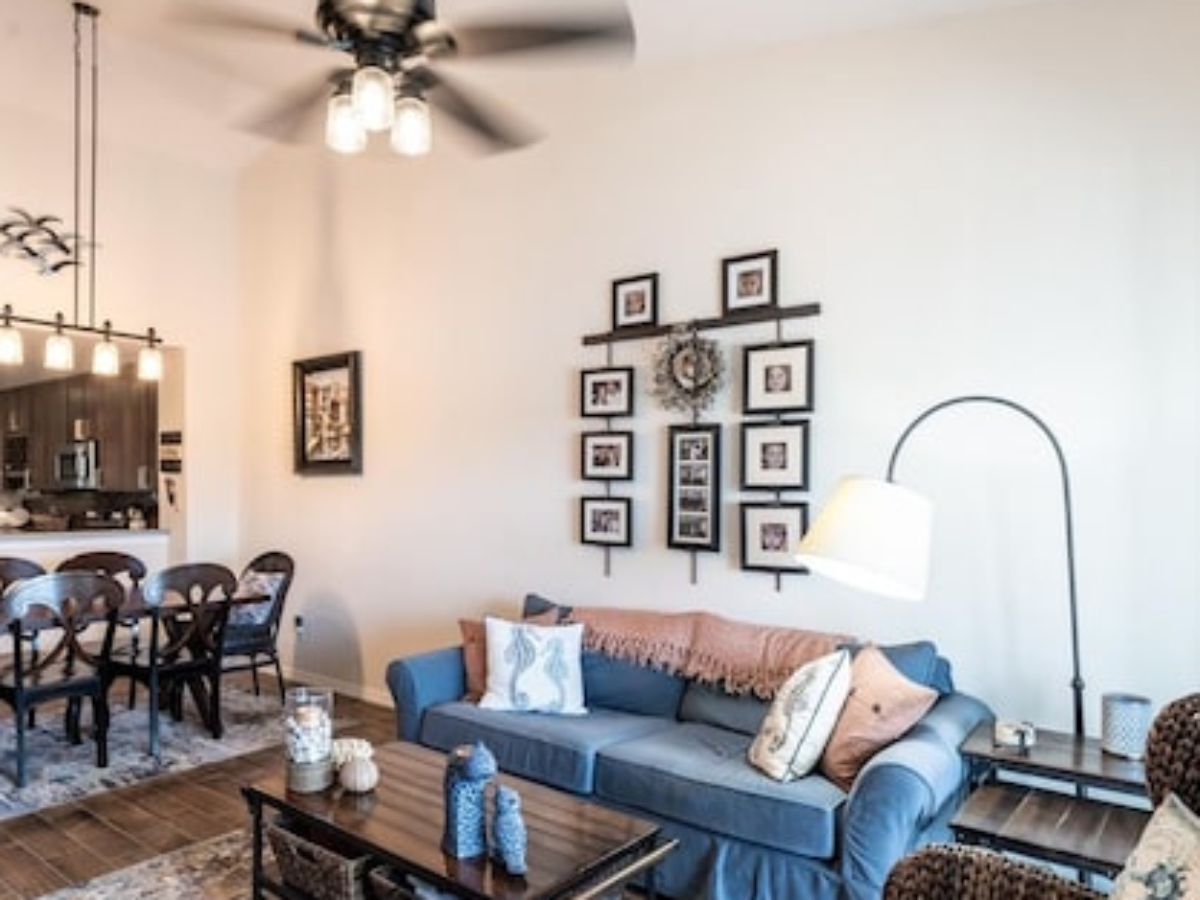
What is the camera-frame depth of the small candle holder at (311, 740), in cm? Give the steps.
Edge pixels: (309, 687), (308, 794)
Actual span parallel to the image plane ≈ 31.7 cm
Span in pixels = √((309 - 308)² + (794 - 687)²) = 107 px
Focal length ≈ 870 px
Depth = focal length · actual span / span in pixels = 870 · 31.7 / 107 = 257.7 cm
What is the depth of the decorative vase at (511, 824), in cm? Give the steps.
Edge pixels: (509, 786), (509, 875)
Actual span parallel to the image plane ≈ 21.5 cm
Span in pixels = 875 - 786 = 89 px
Depth = focal length · actual span / span in pixels = 870 · 21.5 / 89 = 210.2 cm
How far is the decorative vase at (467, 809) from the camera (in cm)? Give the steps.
Edge pixels: (475, 742), (460, 861)
Actual span parallel to the image plane ≈ 30.0 cm
Span in pixels = √((475 - 460)² + (861 - 742)²) = 120 px
Depth = focal length · actual span / span in pixels = 870 · 30.0 / 120 = 217.5 cm
